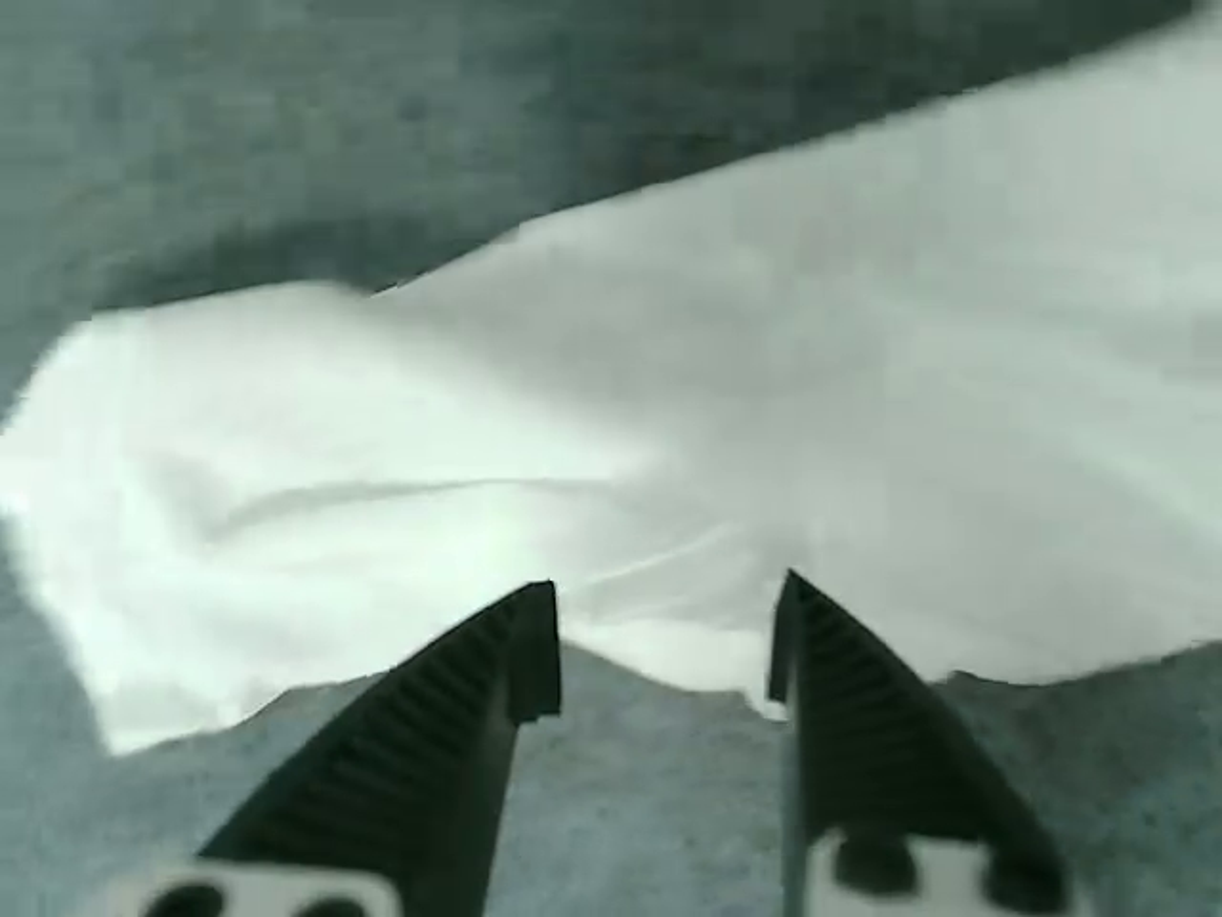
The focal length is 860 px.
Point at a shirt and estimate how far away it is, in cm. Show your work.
Pixel: (764, 383)
Edge pixels: (595, 204), (730, 690)
Apparent size = sqrt((730 - 595)^2 + (690 - 204)^2) = 504 px
Actual size ≈ 12.3 cm
Depth = focal length * actual size / apparent size = 860 * 12.3 / 504 = 21.0 cm
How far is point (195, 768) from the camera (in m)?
0.230
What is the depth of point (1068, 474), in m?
0.201
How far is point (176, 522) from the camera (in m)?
0.210
